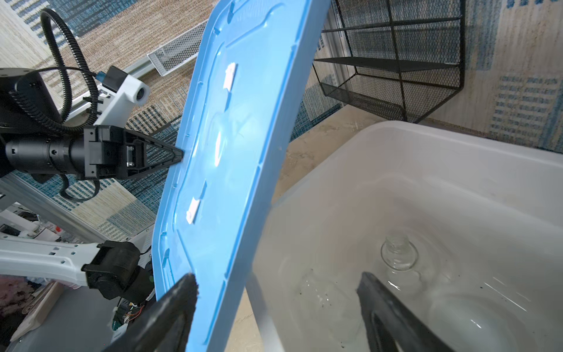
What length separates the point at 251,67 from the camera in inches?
6.36

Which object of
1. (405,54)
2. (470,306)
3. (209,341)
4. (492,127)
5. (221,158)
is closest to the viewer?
(209,341)

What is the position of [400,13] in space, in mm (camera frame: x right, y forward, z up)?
(260, 423, 320)

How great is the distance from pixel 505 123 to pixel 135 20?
836 millimetres

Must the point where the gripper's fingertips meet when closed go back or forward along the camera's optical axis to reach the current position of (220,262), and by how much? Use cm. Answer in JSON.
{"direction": "forward", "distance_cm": 5.3}

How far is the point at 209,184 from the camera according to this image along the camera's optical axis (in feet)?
0.65

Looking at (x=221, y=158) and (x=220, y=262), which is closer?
(x=220, y=262)

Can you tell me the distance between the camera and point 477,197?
0.21 m

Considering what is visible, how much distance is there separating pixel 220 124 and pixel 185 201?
0.373 feet

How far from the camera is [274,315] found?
0.493 feet

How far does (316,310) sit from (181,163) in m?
0.29

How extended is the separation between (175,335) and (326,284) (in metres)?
0.28

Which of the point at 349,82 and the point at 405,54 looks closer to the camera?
the point at 405,54

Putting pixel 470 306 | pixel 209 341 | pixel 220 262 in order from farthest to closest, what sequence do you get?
pixel 470 306, pixel 220 262, pixel 209 341

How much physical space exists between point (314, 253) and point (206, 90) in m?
0.26

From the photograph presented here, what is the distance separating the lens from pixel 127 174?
0.27 meters

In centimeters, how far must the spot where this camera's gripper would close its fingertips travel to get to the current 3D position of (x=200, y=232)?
11.9

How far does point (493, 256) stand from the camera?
0.23 m

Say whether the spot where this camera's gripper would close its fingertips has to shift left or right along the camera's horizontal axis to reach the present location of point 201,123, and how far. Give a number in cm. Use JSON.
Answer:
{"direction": "left", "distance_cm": 10.2}

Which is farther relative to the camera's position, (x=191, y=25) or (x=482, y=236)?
(x=191, y=25)

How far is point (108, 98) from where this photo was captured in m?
0.28

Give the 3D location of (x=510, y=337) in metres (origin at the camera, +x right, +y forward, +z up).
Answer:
(0.230, 0.196, -0.152)

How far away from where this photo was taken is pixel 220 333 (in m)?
0.13

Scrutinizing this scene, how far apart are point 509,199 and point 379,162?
129mm

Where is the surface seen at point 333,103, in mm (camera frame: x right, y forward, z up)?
(211, 764, 252)

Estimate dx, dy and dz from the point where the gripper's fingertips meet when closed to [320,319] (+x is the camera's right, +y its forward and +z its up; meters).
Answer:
(0.062, 0.190, -0.147)

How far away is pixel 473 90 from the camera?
0.37 metres
